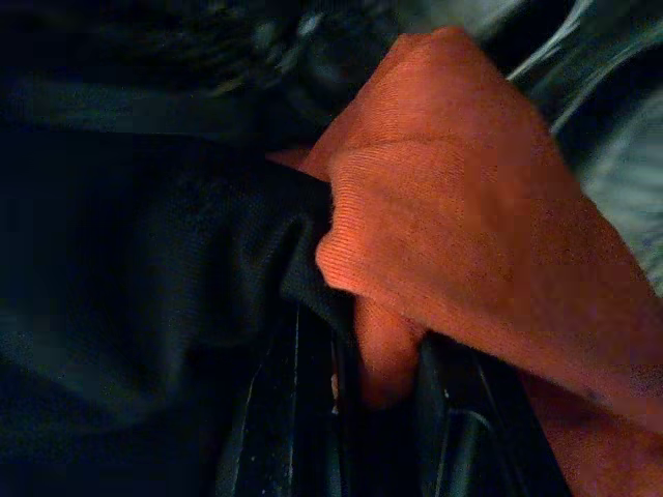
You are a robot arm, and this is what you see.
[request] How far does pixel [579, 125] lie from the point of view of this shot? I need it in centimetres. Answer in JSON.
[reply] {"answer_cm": 33.6}
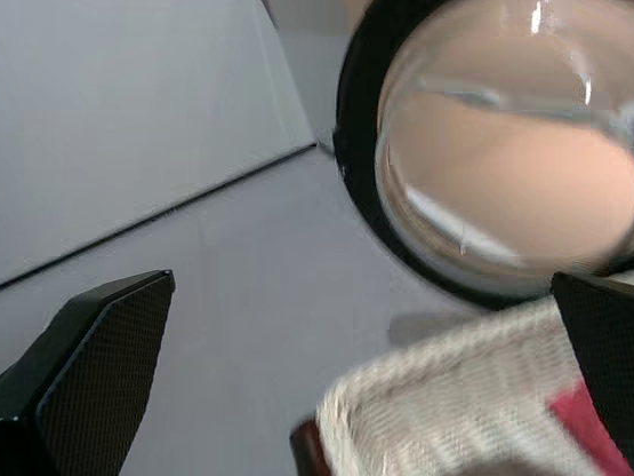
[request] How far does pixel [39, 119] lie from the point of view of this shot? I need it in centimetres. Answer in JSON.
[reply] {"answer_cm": 160.0}
